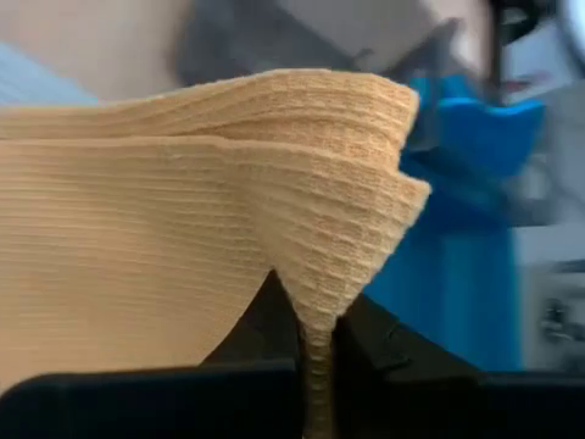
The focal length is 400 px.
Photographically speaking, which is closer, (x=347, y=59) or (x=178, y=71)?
(x=178, y=71)

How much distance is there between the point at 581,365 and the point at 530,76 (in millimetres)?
1681

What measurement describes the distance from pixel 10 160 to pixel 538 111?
0.392 m

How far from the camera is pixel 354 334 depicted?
0.071 m

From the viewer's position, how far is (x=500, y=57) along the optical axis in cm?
54.9

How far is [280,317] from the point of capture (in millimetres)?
76

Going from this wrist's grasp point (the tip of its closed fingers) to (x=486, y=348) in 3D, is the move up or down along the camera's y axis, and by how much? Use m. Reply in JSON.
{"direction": "down", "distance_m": 0.092}

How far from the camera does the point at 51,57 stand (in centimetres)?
22.8

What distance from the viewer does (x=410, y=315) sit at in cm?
35.9

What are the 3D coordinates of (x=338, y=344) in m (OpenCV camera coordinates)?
(0.009, 0.025, 0.080)

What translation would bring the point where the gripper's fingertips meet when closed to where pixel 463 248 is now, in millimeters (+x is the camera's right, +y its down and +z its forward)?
(162, 9, 284)

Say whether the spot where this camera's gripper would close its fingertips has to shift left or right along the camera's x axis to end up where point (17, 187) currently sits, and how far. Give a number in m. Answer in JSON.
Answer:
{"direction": "left", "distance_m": 0.105}

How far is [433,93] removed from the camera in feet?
1.034

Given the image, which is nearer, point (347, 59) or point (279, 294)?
point (279, 294)

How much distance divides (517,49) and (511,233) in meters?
1.771

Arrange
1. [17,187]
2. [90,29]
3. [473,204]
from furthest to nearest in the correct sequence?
[473,204]
[90,29]
[17,187]

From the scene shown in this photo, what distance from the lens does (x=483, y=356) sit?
0.345 metres

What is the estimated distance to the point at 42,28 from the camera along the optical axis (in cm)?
22.8

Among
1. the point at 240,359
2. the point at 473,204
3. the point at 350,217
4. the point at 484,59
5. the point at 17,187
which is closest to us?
the point at 240,359

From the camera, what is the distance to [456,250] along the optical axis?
39.8cm

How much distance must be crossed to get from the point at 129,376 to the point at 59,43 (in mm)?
264

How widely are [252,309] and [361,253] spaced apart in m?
0.025

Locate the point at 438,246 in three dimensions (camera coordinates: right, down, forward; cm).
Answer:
(14.5, 2.8, 40.1)

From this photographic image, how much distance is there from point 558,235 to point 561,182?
1.314 ft

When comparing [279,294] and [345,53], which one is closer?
[279,294]

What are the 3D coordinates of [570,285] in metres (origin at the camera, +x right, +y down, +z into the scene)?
(1.686, 0.404, 2.454)

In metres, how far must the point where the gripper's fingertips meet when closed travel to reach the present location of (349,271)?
0.030
